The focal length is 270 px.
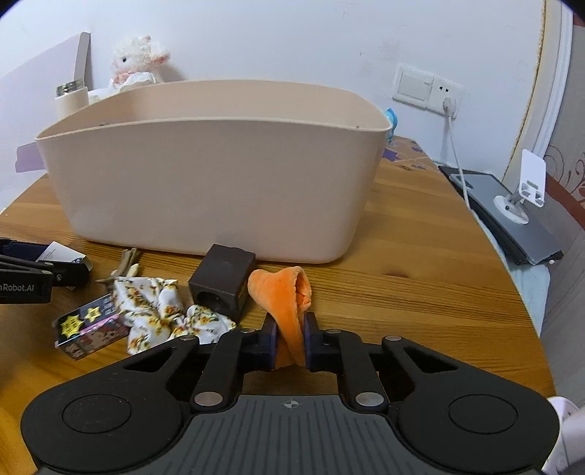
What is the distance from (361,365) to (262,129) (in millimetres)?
120

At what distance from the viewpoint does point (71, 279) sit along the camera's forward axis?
0.502 feet

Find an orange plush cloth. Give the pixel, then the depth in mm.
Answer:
(283, 296), 133 mm

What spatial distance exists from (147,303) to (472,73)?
75.0 cm

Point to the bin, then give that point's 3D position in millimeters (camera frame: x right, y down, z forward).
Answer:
(219, 183), at (-44, -44, 157)

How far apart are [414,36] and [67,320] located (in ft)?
2.37

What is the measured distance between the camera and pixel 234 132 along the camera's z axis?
0.13 m

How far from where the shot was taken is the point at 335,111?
0.948 ft

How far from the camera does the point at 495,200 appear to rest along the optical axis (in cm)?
46.9

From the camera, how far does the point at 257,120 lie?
0.13 m

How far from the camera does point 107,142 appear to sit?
0.13m

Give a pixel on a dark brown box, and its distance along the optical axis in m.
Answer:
(221, 281), 0.164 m

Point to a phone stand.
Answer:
[527,190]

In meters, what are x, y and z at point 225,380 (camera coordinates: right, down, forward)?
(-0.017, 0.032, 0.064)

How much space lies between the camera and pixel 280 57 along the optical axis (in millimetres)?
479

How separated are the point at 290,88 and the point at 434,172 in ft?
0.98

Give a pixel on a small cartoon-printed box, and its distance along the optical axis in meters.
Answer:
(91, 325), 0.135 meters

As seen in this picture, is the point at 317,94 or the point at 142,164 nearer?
the point at 142,164

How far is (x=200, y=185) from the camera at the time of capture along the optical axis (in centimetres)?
15.8

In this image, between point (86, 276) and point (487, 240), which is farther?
point (487, 240)

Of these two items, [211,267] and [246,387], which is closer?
[246,387]

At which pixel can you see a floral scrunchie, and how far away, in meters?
(165, 311), 0.153 meters

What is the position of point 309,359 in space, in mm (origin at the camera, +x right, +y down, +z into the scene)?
(6, 37, 93)
